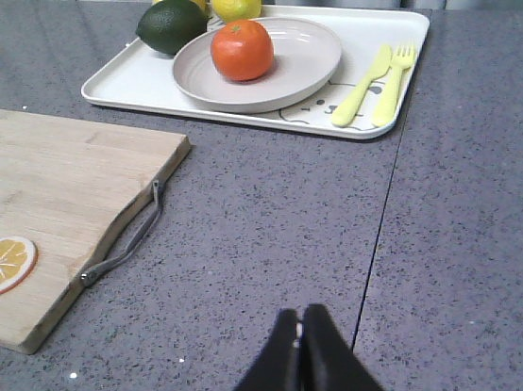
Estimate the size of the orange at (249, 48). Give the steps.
True span ≈ 6.9 cm
Endpoints: (212, 60), (271, 41)
Span in pixels = √((271 - 212)² + (60 - 41)²) = 62 px
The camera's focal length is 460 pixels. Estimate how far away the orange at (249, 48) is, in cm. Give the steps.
Depth = focal length · true span / span in pixels = 460 · 6.9 / 62 = 51.2 cm
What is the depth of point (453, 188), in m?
0.41
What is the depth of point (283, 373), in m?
0.08
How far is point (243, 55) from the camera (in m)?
0.51
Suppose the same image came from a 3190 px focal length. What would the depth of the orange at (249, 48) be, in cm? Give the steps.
Depth = focal length · true span / span in pixels = 3190 · 6.9 / 62 = 355.0 cm
